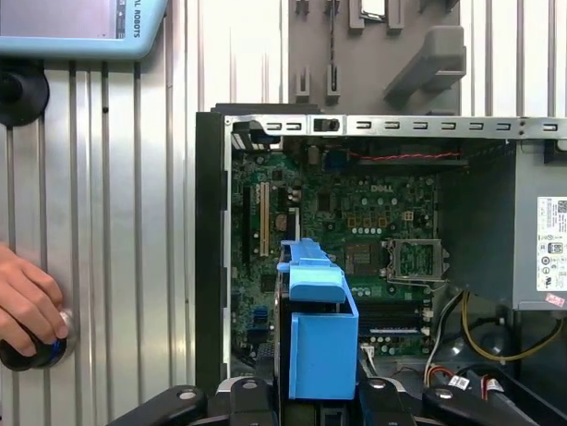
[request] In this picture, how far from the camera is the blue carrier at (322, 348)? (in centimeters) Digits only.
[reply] 11.1
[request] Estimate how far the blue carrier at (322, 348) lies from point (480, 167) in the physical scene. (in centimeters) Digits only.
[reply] 30.9
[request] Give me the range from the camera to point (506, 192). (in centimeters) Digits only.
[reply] 31.0
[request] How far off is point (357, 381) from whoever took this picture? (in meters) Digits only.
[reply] 0.117
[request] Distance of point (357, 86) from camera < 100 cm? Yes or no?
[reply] yes
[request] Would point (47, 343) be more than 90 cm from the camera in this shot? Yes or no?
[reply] no
